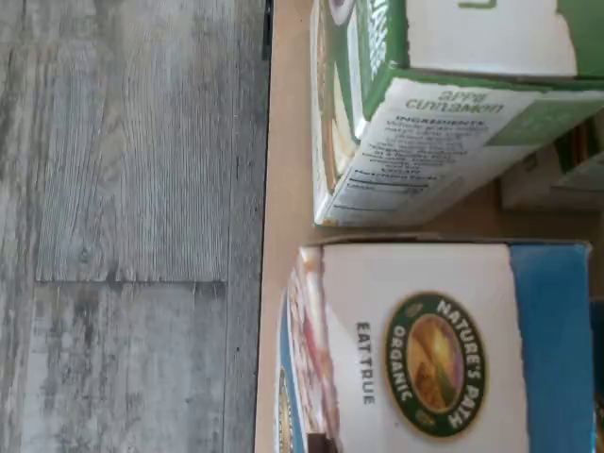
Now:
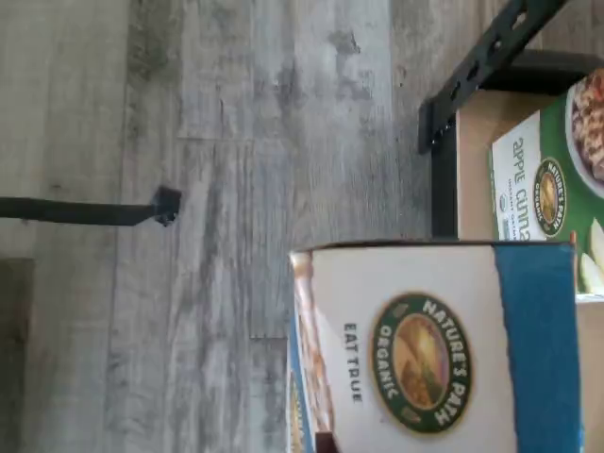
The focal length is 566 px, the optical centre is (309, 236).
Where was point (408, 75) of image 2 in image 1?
out of view
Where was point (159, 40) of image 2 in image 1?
out of view
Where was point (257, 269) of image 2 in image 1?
[50, 197]
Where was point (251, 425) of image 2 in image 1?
[28, 386]
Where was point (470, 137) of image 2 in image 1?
[287, 14]
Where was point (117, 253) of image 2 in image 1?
out of view
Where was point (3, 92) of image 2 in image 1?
out of view
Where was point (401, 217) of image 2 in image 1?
[238, 136]
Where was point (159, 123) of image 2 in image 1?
out of view
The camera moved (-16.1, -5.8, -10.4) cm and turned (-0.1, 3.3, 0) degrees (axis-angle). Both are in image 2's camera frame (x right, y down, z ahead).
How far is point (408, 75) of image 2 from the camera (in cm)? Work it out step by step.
Same point in image 1: out of view, so can't triangulate
Depth by eye ≈ 54.9 cm
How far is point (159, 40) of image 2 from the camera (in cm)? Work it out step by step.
Same point in image 1: out of view, so can't triangulate
Depth by eye ≈ 53.5 cm
